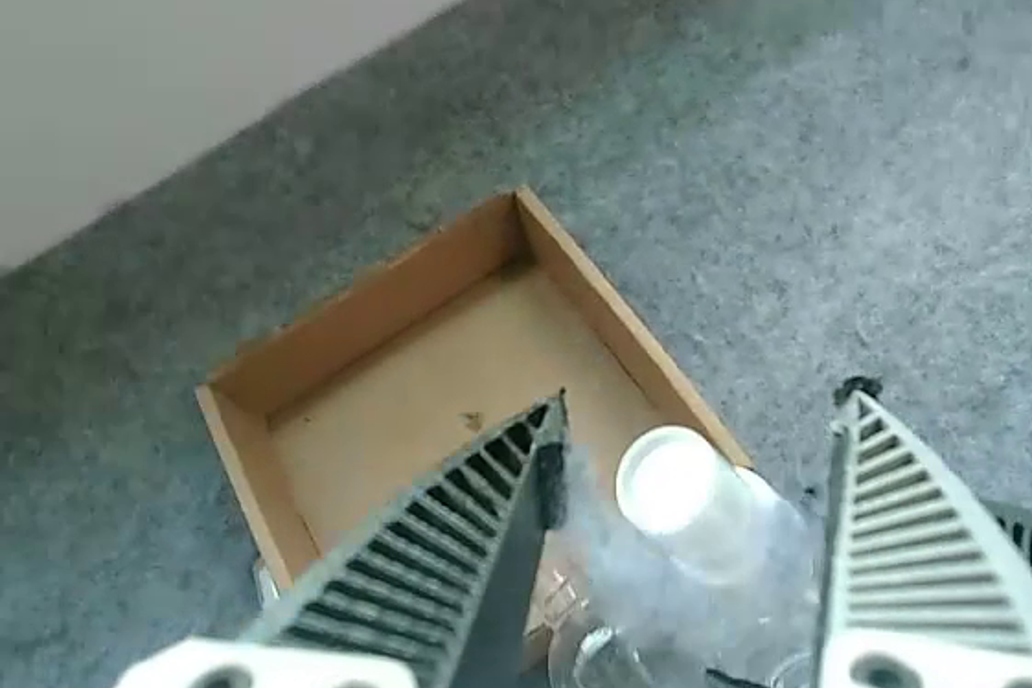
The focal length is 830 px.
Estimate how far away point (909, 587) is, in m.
0.087
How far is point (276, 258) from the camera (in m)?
0.404
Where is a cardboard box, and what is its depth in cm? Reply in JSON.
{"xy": [497, 313], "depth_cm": 36.8}
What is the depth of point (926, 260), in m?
0.352
